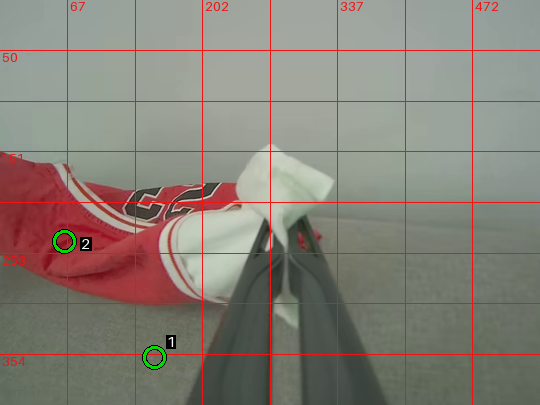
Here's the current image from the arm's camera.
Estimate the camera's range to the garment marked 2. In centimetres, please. 26.2cm
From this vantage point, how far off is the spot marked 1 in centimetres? 20.9cm
